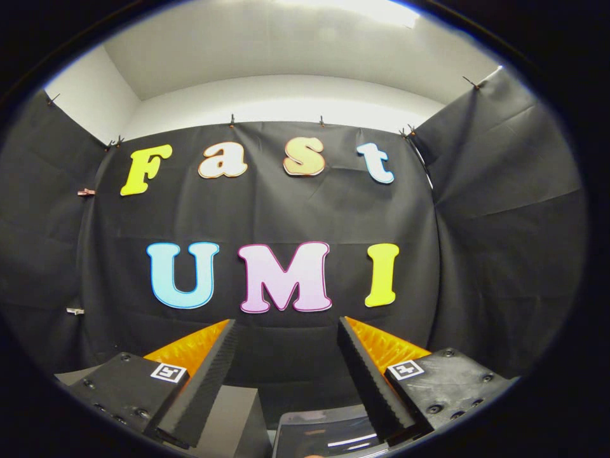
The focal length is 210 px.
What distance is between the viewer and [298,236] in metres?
0.804

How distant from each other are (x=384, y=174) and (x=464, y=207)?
0.433 meters

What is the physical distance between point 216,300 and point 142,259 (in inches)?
15.61

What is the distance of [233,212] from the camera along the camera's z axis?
797 mm

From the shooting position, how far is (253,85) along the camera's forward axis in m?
1.045

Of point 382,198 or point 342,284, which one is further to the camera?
point 382,198

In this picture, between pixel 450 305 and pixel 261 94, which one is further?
pixel 261 94

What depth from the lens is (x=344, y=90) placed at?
3.643 ft

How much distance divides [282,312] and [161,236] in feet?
2.003

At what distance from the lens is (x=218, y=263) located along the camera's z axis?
73.6 cm

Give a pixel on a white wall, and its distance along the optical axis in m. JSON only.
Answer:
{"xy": [283, 96], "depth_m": 1.033}

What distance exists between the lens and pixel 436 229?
2.900 ft

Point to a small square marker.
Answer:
(168,372)

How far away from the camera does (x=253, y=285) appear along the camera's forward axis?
0.730m

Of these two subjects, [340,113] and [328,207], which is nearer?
[328,207]

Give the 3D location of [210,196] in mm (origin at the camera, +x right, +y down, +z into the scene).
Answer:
(-391, -159, 800)

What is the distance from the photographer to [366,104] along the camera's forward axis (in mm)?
1105

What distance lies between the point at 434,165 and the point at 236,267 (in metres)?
1.139

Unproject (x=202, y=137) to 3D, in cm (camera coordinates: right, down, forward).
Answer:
(-50.5, -54.0, 86.7)

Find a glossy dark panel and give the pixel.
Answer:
[325,432]
